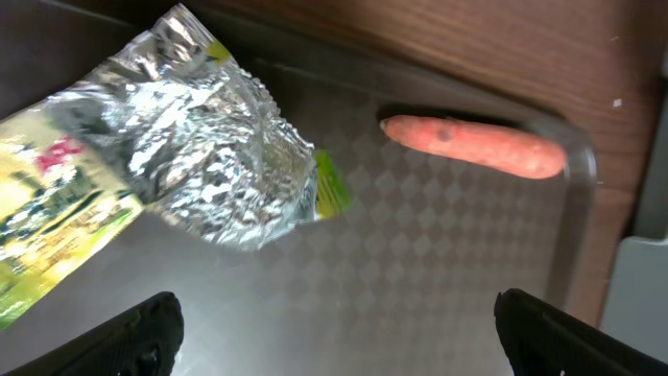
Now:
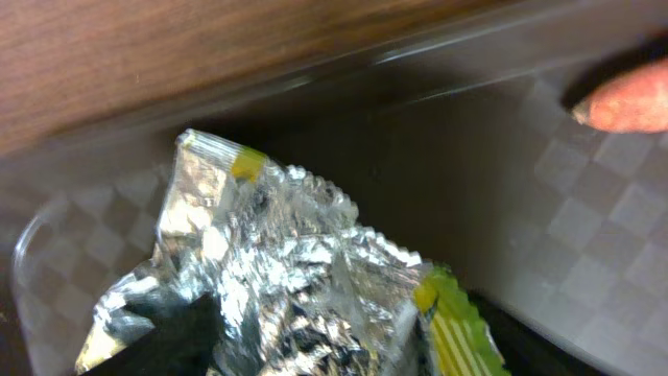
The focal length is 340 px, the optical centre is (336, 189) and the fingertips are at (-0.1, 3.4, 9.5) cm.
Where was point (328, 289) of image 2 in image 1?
[248, 150]
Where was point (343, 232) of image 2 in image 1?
[272, 118]
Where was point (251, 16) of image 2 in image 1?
out of view
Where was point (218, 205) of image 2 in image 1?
[186, 65]
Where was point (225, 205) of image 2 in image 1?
[192, 67]
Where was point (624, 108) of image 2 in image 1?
[399, 129]
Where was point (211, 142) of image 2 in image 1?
[197, 24]
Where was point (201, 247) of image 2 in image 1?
[160, 87]
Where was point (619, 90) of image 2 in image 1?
[401, 120]
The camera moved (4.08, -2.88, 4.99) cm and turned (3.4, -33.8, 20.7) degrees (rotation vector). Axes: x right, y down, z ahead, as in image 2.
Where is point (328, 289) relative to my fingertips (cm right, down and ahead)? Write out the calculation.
Match in image 1: (248, 150)
Lens distortion: small
Corrected for the turn = (248, 150) rotated by (-3.4, 33.8, -20.7) degrees = (446, 167)
Parallax in y = 167 − 289 = -122 px
Pixels from centre = 167 − 189 = -22 px
Depth = (focal length × move down − pixels from centre × move ahead) ÷ parallax = (340 × (-2.88) − (-22) × 4.99) ÷ (-122) = (-979.2 − (-109.78)) ÷ (-122) = -869.42 ÷ (-122) = 7.1 cm
Right of the camera = (x − centre x) × depth ÷ focal length = (328 − 336) × 7.1 ÷ 340 = -0.2 cm
Down from the camera = (y − centre y) × depth ÷ focal length = (289 − 189) × 7.1 ÷ 340 = 2.1 cm
From the fingertips = (right, down, depth) − fingertips = (-0.2, 2.1, 7.1) − (-0.1, 3.4, 9.5) = (-0.1, -1.3, -2.4) cm
Between the fingers? no
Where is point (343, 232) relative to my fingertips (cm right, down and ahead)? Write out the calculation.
Match in image 1: (272, 118)
Lens distortion: small
Corrected for the turn = (272, 118) rotated by (-3.4, 33.8, -20.7) degrees = (457, 127)
Parallax in x = 457 − 343 = 114 px
Pixels from centre = 457 − 336 = 121 px
Depth = (focal length × move right − pixels from centre × move ahead) ÷ parallax = (340 × 4.08 − 121 × 4.99) ÷ 114 = (1387.2 − 603.79) ÷ 114 = 783.41 ÷ 114 = 6.9 cm
Right of the camera = (x − centre x) × depth ÷ focal length = (343 − 336) × 6.9 ÷ 340 = 0.1 cm
Down from the camera = (y − centre y) × depth ÷ focal length = (232 − 189) × 6.9 ÷ 340 = 0.9 cm
From the fingertips = (right, down, depth) − fingertips = (0.1, 0.9, 6.9) − (-0.1, 3.4, 9.5) = (0.2, -2.5, -2.6) cm
Between the fingers? no
